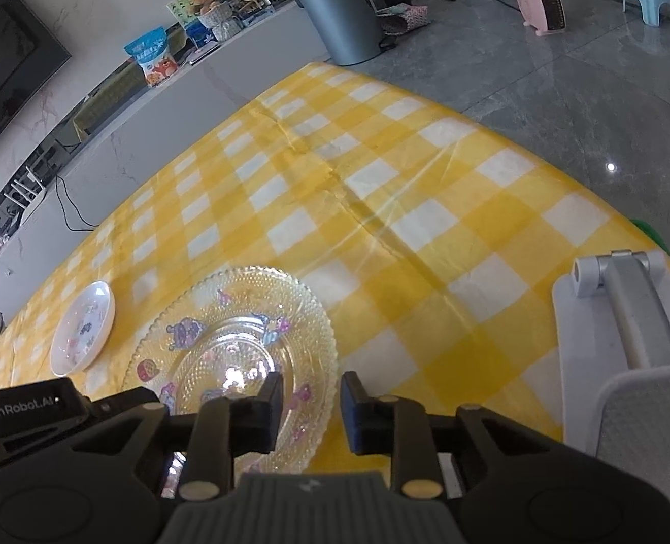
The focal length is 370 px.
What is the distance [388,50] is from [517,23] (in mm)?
549

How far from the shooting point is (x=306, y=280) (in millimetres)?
215

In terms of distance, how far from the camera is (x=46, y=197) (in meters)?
1.280

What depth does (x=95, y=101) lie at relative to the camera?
4.500ft

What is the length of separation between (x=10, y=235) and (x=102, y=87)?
2.713 feet

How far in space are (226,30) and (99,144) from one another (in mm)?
707

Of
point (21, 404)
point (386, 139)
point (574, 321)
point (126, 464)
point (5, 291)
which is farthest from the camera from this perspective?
point (5, 291)

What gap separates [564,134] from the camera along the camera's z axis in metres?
0.730

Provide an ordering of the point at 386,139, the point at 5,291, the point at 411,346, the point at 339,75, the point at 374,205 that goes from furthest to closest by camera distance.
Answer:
the point at 5,291, the point at 339,75, the point at 386,139, the point at 374,205, the point at 411,346

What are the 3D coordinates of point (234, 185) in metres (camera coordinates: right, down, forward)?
(-0.086, -0.076, 0.317)

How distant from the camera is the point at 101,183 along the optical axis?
1.374m

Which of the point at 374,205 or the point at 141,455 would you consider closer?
the point at 141,455

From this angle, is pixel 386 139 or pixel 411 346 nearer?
pixel 411 346

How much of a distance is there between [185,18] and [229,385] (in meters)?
1.726

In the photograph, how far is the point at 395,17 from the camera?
1.300m

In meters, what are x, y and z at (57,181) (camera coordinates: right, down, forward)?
(-1.216, -0.423, 1.320)

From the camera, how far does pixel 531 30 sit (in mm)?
1059

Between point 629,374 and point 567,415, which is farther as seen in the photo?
point 567,415

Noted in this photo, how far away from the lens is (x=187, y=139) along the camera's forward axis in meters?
1.447

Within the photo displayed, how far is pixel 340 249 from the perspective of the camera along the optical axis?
21.8 cm

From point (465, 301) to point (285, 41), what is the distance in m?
1.549

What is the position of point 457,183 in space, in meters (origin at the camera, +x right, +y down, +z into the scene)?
(0.072, -0.052, 0.211)

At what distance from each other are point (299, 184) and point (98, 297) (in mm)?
215
